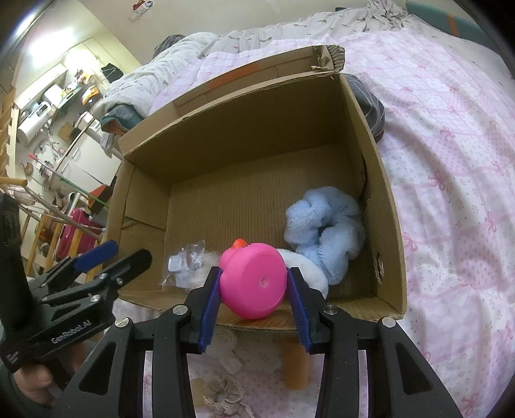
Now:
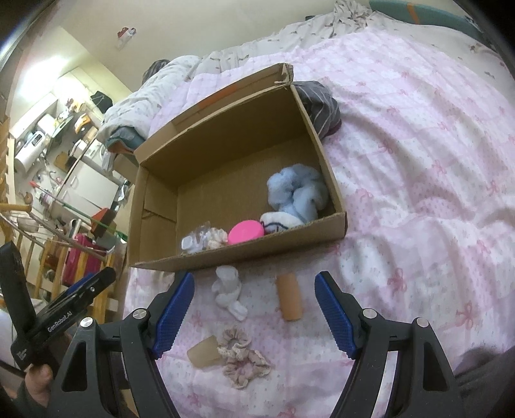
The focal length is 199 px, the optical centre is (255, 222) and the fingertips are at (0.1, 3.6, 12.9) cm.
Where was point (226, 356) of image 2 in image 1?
[212, 407]
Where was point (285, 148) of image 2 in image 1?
[314, 157]
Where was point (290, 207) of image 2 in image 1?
[314, 252]
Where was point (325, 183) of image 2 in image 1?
[366, 225]
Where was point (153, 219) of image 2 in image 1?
[136, 228]
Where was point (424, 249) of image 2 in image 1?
[458, 330]
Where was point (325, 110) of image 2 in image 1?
[372, 116]
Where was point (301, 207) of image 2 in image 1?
[331, 260]
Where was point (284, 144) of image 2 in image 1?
[312, 150]
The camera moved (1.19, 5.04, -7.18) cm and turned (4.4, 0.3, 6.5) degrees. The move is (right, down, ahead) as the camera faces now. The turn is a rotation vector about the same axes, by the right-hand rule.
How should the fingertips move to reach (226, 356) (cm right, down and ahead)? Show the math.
Same point in image 1: (212, 407)
Lens distortion: too large to triangulate
Estimated depth ≈ 19.1 cm
Right of the camera ≈ -3.5 cm
Down from the camera ≈ 15.6 cm
Offset = (right, down, depth) - fingertips = (-3.5, 15.6, 19.1) - (0.1, 3.6, 12.9) = (-3.6, 12.0, 6.2) cm
Between the fingers? no
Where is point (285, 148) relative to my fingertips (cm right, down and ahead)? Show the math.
Same point in image 1: (314, 157)
Lens distortion: small
Without the rotation = (314, 157) rotated by (-4.4, -0.3, -6.5) degrees = (305, 168)
Parallax in x = 305 - 285 = 20 px
Pixels from centre = 305 - 255 = 50 px
Depth = (focal length × move right - pixels from centre × move ahead) / parallax = (199 × 1.19 - 50 × (-7.18)) / 20 = (236.81 - (-359)) / 20 = 595.81 / 20 = 29.8 cm
Right of the camera ≈ 4.7 cm
Down from the camera ≈ -11.9 cm
Offset = (right, down, depth) - fingertips = (4.7, -11.9, 29.8) - (0.1, 3.6, 12.9) = (4.6, -15.5, 16.9) cm
Between the fingers? no
